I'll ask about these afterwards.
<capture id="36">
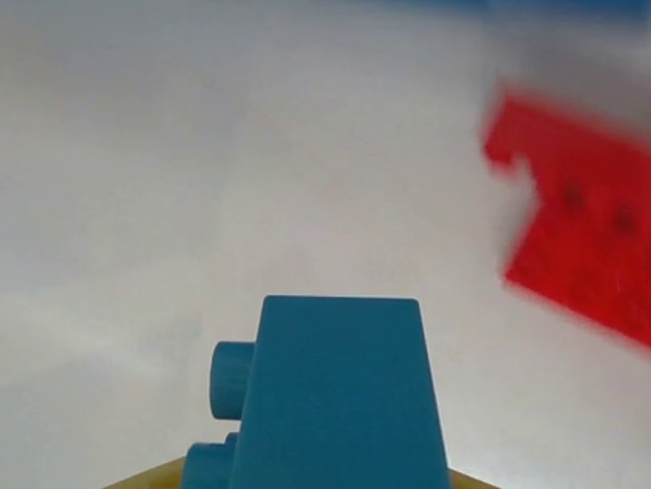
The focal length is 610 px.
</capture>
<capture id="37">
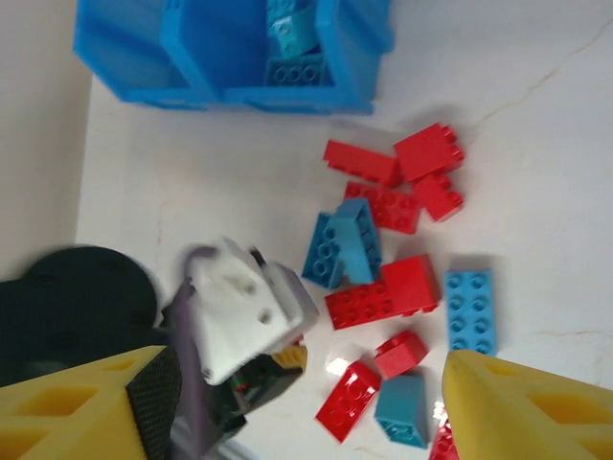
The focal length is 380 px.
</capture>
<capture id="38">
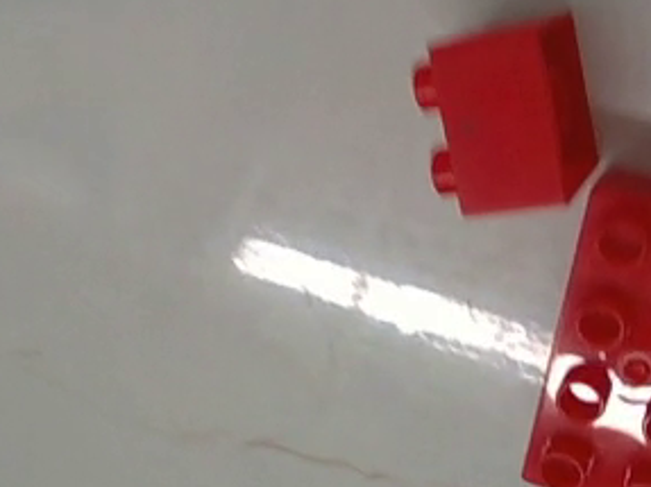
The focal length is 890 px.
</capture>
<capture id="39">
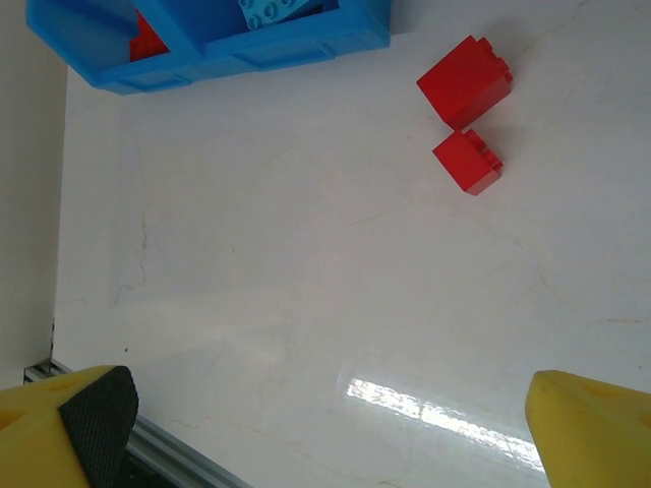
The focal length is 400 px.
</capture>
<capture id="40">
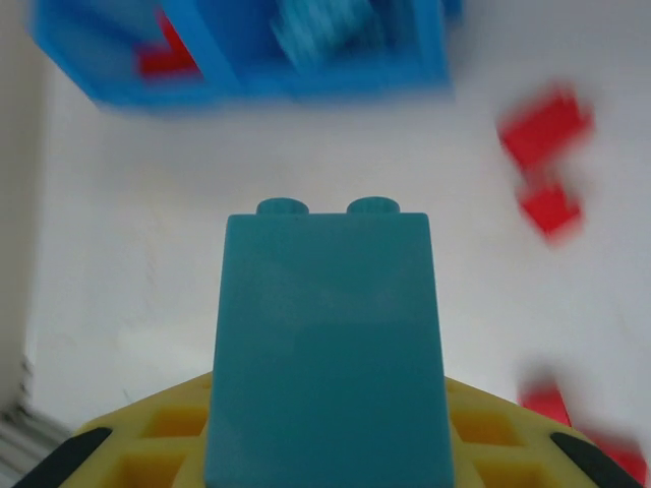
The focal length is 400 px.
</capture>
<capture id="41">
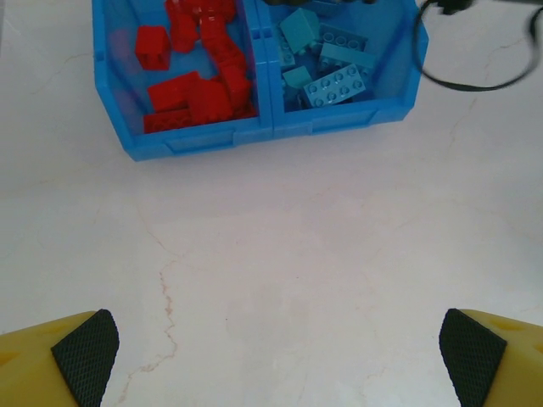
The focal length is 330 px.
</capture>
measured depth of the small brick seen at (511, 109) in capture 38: 0.151 m
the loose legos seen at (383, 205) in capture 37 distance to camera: 0.308 m
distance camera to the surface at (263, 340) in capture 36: 0.072 m
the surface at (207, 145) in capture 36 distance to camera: 0.257 m
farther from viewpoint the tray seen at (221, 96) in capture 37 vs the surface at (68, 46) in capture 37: the surface at (68, 46) in capture 37
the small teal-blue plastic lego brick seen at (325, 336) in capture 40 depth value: 0.056 m
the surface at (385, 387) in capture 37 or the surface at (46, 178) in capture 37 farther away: the surface at (46, 178) in capture 37
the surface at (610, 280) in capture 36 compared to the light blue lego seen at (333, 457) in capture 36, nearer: the light blue lego seen at (333, 457) in capture 36
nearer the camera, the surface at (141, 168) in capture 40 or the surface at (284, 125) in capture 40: the surface at (284, 125) in capture 40
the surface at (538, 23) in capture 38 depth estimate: 0.149 m
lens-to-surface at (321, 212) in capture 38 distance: 0.207 m
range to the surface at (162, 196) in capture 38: 0.226 m
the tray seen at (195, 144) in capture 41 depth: 0.351 m
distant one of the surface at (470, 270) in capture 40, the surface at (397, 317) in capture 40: the surface at (470, 270) in capture 40
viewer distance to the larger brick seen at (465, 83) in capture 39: 0.224 m
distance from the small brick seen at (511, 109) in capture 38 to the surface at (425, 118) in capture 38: 0.040 m
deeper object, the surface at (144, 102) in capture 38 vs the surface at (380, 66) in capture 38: the surface at (144, 102) in capture 38
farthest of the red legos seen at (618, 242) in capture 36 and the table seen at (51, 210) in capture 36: the table
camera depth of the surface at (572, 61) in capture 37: 0.256 m
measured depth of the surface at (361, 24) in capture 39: 0.230 m
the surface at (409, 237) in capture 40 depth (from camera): 0.063 m
